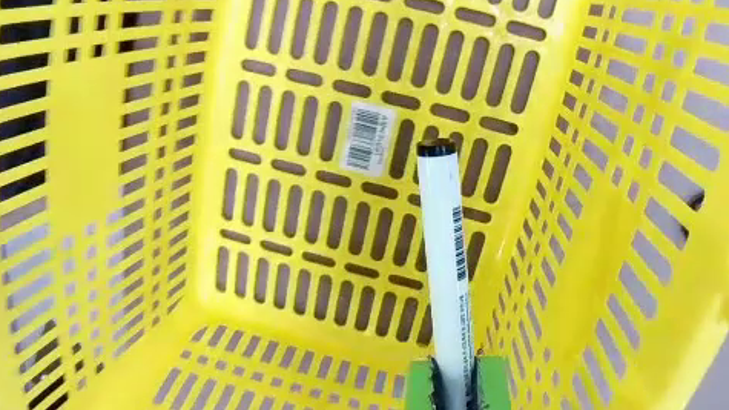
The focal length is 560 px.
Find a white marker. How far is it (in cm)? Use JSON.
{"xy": [436, 154], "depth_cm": 12.3}
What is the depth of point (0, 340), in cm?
17.7
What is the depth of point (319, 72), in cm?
29.3
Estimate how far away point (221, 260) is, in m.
0.341
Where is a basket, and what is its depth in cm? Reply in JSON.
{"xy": [201, 51], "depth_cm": 27.6}
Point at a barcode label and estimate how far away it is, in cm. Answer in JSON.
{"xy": [369, 135], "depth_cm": 30.4}
